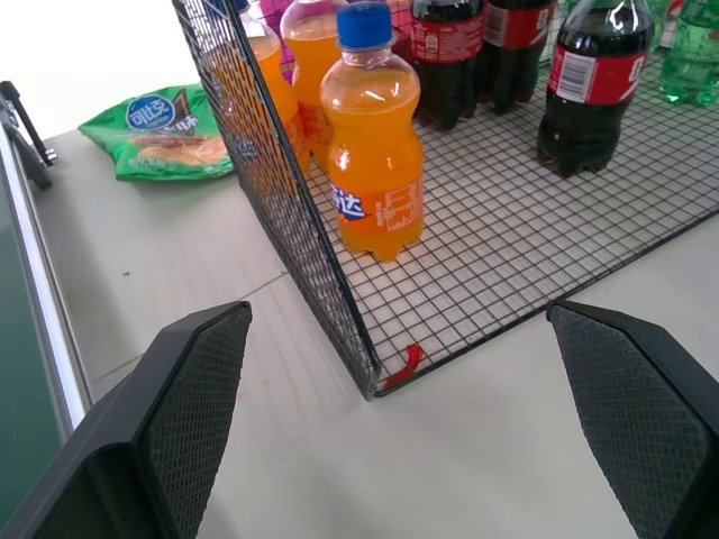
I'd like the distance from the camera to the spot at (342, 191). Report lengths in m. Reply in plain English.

Looking through the camera, the spot at (342, 191) is about 0.293m away.

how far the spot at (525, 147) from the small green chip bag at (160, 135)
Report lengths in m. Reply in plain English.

As the crow flies, the spot at (525, 147) to the small green chip bag at (160, 135) is 0.355m.

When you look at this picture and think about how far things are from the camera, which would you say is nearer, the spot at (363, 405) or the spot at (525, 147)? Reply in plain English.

The spot at (363, 405) and the spot at (525, 147) differ in depth, and the closer of them is the spot at (363, 405).

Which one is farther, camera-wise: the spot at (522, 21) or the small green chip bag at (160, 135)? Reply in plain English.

Of the spot at (522, 21) and the small green chip bag at (160, 135), the more distant from the viewpoint is the small green chip bag at (160, 135).

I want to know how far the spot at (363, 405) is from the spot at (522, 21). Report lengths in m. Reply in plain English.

The vector from the spot at (363, 405) to the spot at (522, 21) has a length of 0.344m.

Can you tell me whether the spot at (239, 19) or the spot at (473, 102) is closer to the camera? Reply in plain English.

Between the spot at (239, 19) and the spot at (473, 102), the lens is nearest to the spot at (239, 19).

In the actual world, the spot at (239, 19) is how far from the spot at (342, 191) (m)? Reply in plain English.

The estimated distance from the spot at (342, 191) to the spot at (239, 19) is 0.140m.

